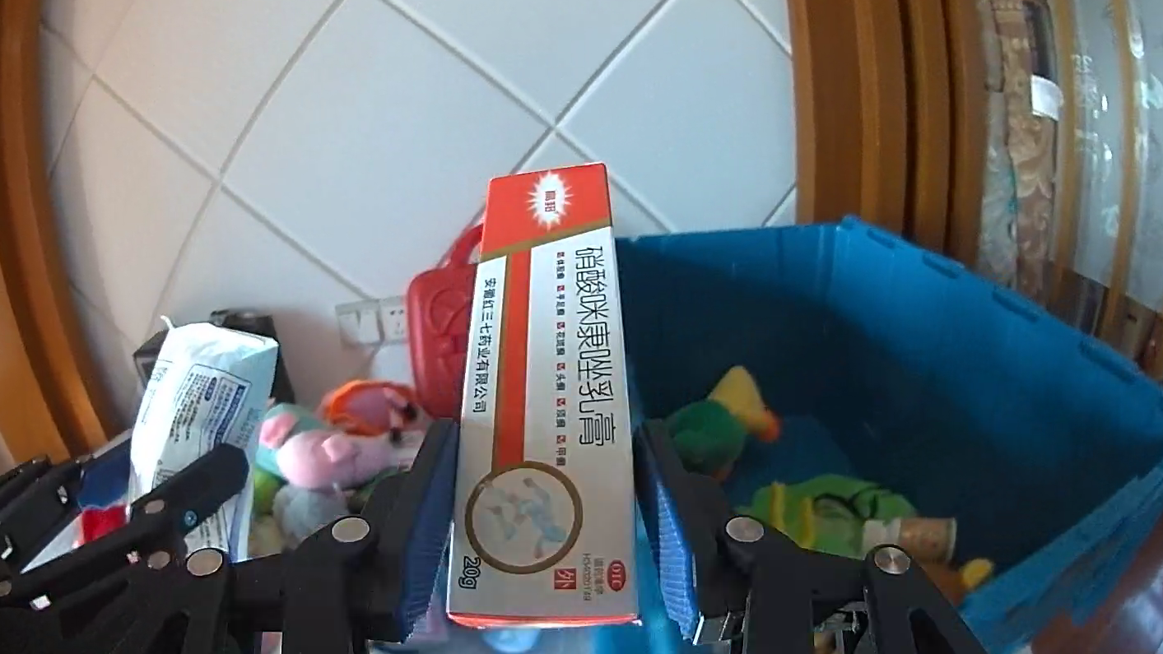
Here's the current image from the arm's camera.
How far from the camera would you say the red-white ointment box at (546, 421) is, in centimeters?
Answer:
11.5 centimeters.
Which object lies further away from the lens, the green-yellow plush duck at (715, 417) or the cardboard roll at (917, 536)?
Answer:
The green-yellow plush duck.
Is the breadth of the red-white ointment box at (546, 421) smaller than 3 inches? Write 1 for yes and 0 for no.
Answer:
1
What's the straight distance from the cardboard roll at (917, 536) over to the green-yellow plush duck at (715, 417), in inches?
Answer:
11.0 inches.
